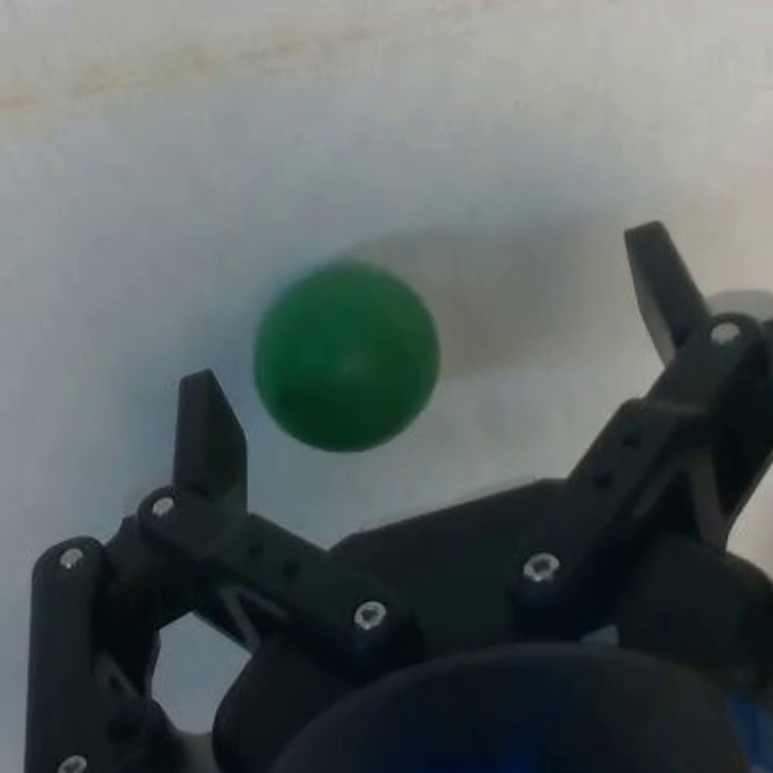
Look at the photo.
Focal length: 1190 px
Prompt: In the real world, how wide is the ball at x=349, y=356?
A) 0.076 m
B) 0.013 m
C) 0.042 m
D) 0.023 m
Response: C) 0.042 m

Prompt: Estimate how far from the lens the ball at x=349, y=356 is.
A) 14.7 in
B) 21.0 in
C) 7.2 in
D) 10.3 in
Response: D) 10.3 in

